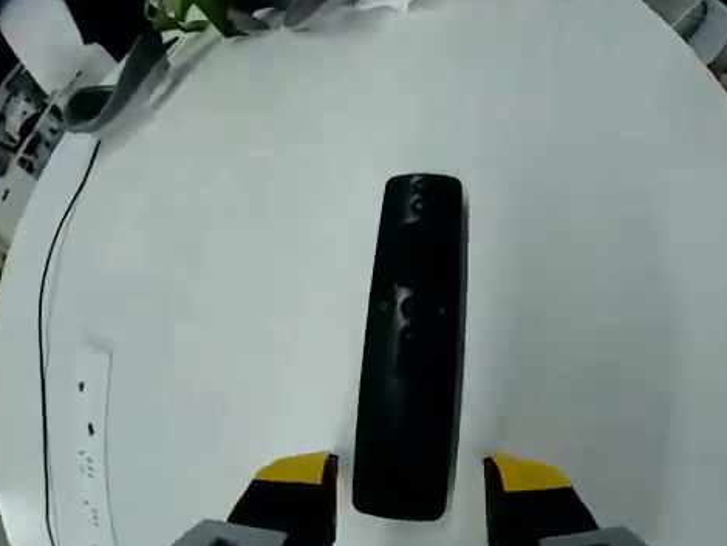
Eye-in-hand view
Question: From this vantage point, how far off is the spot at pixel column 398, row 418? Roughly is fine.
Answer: 4 in, roughly.

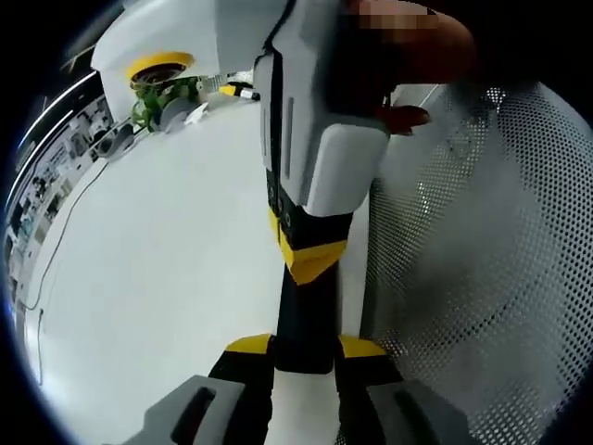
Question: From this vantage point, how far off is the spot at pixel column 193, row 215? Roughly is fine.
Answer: 8 in, roughly.

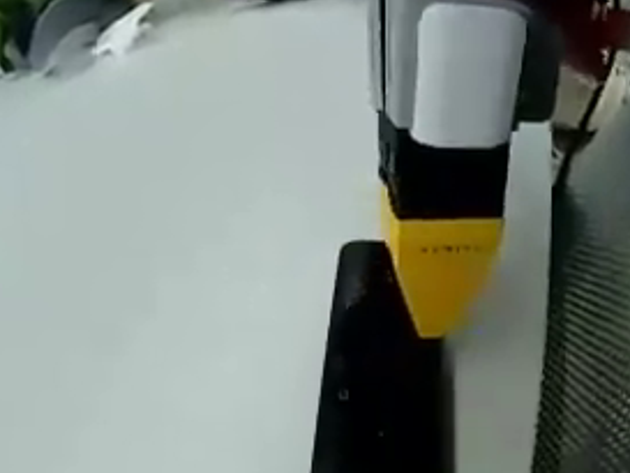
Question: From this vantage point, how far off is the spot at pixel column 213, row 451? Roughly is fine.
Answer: 6 in, roughly.

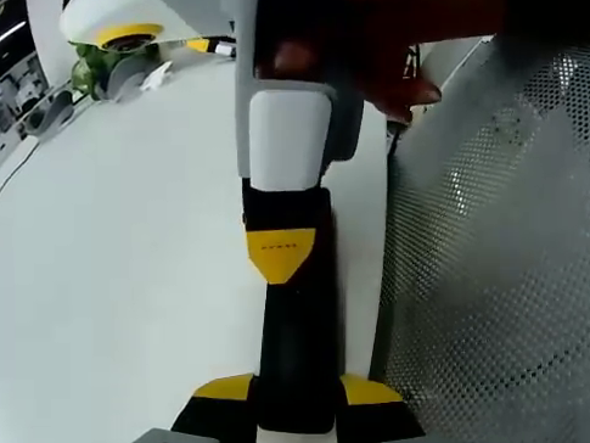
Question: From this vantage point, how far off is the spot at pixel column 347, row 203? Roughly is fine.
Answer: 7 in, roughly.

